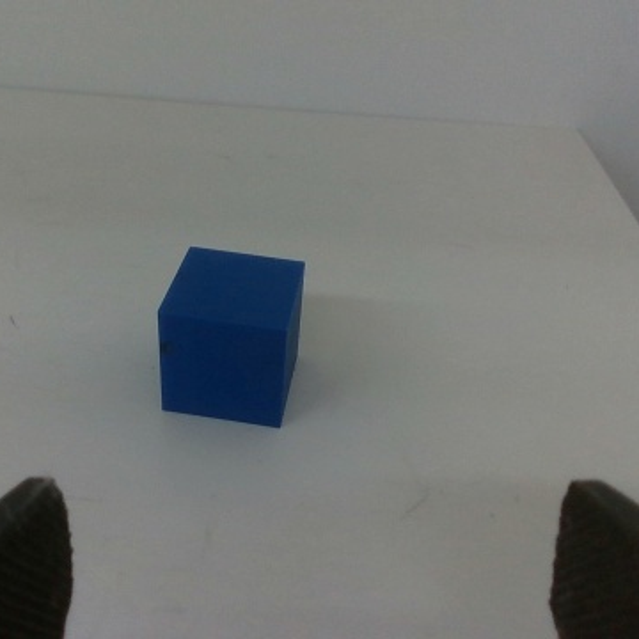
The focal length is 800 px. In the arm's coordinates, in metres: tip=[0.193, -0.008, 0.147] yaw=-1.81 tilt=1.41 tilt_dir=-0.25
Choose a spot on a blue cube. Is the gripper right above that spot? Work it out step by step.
Blue cube: pixel (226, 334)
Where the gripper would land: below the image
Offset right in the image ≈ -0.022 m
Offset up in the image ≈ 0.171 m
Image right, in the arm's axes = (cos(yaw), sin(yaw)) = (cos(-1.81), sin(-1.81)) = (-0.237, -0.972)
Image up, in the arm's axes = (-sin(yaw), cos(yaw)) = (0.972, -0.237)
Move = offset right * image right + offset up * image up = -0.022 * (-0.237, -0.972) + 0.171 * (0.972, -0.237) = (0.171, -0.019) m
Target = tip + move = (0.193, -0.008) + (0.171, -0.019) = (0.364, -0.027) m
Length of the move = sqrt(0.171^2 + (-0.019)^2) = 0.172 m
Lined up (within 0.02 m)? 0.172 >= 0.02, so no
